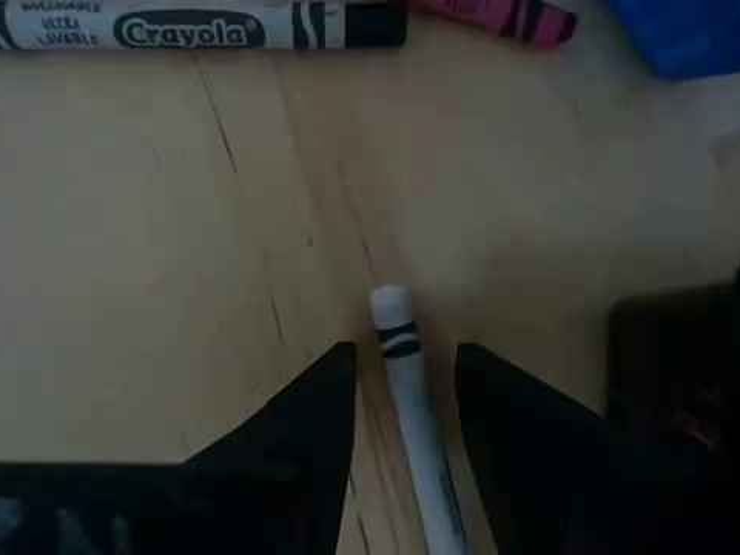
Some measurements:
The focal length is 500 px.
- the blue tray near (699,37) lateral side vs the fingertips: right
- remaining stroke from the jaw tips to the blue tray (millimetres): 6
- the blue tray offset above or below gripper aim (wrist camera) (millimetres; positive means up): 67
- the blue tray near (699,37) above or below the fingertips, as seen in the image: above
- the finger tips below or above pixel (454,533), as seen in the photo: above
